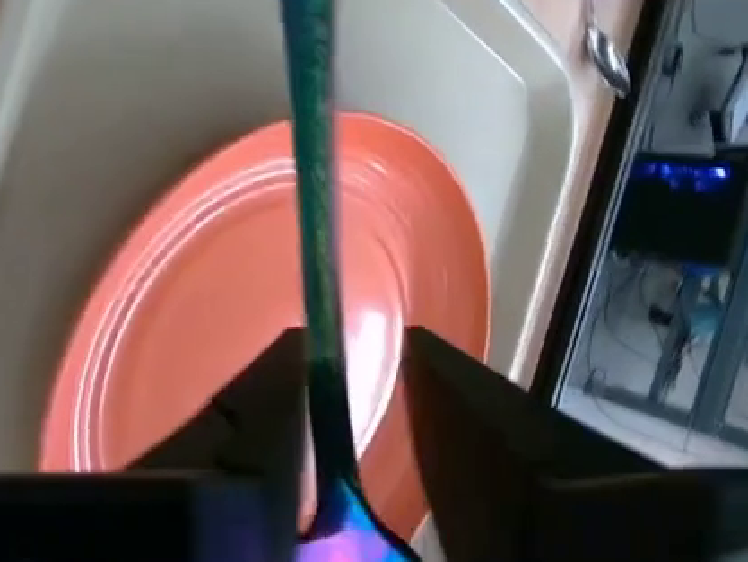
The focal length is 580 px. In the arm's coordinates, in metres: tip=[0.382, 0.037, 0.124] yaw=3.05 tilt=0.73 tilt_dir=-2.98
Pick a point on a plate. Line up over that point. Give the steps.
Plate: pixel (194, 302)
Where the gripper would land: (80, 241)
Gap right in the image ≈ 0.047 m
Gap up in the image ≈ -0.032 m
Image right, in the arm's axes = (cos(yaw), sin(yaw)) = (cos(3.05), sin(3.05)) = (-0.996, 0.091)
Image up, in the arm's axes = (-sin(yaw), cos(yaw)) = (-0.091, -0.996)
Move = gap right × image right + gap up × image up = 0.047 × (-0.996, 0.091) + (-0.032) × (-0.091, -0.996) = (-0.044, 0.036) m
Target = tip + move = (0.382, 0.037) + (-0.044, 0.036) = (0.338, 0.073) m
Distance to move = √((-0.044)² + 0.036²) = 0.057 m
Lined up before the move (within 0.02 m)? 0.057 ≥ 0.02, so no
